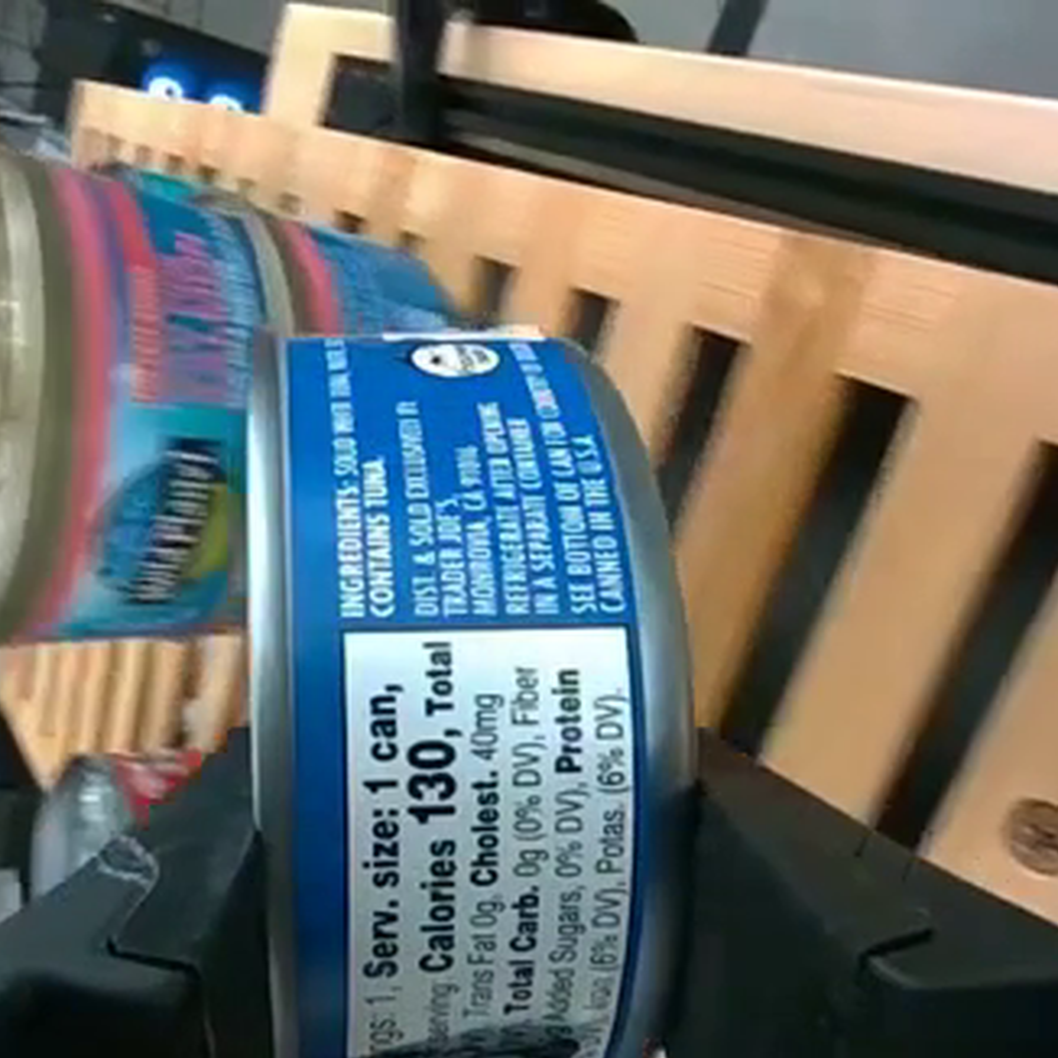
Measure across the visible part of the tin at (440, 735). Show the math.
Actual span ~ 3.5 cm
Endpoints: (253, 740), (691, 730)
Span in pixels = sqrt((691 - 253)**2 + (740 - 730)**2) = 438 px
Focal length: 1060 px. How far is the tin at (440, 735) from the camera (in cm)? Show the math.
Distance = focal length * actual span / span in pixels = 1060 * 3.5 / 438 = 8.5 cm
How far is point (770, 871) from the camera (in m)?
0.070
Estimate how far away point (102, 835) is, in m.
0.266
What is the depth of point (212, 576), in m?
0.175
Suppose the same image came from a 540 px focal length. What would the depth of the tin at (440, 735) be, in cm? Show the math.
Distance = focal length * actual span / span in pixels = 540 * 3.5 / 438 = 4.3 cm
